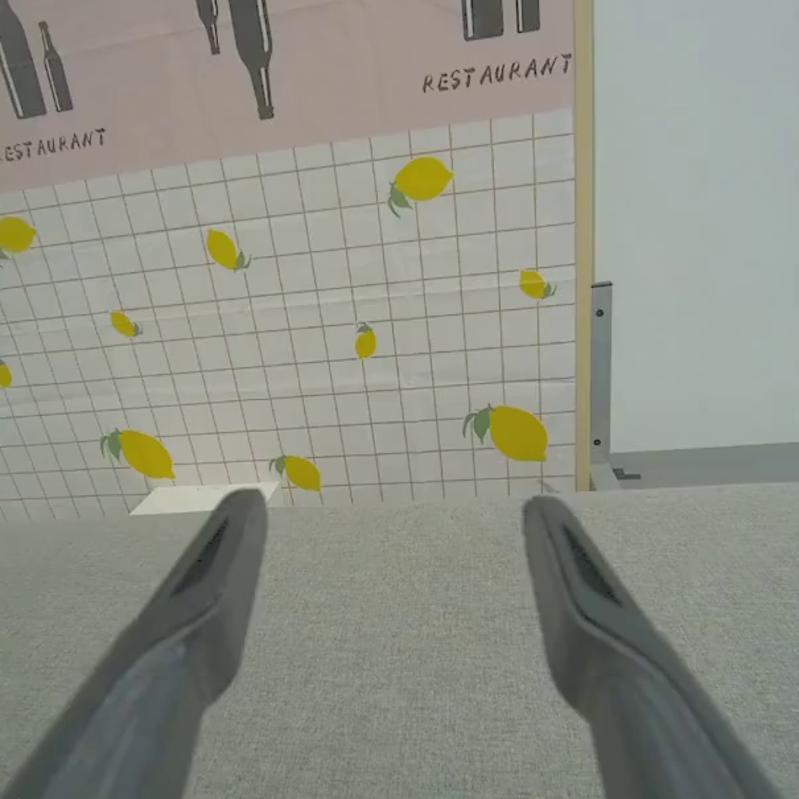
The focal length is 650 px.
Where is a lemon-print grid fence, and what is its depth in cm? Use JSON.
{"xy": [244, 383], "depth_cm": 97.2}
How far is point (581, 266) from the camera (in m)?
0.826
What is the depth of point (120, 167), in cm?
86.8
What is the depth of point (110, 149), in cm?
86.1
